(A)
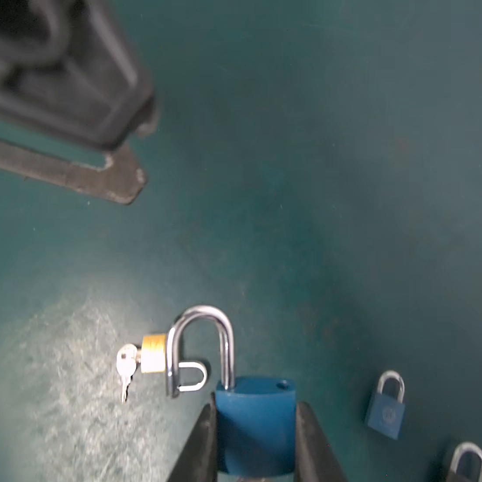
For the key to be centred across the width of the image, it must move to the right.
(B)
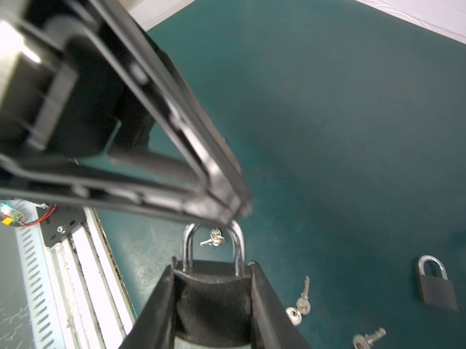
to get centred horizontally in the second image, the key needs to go left.
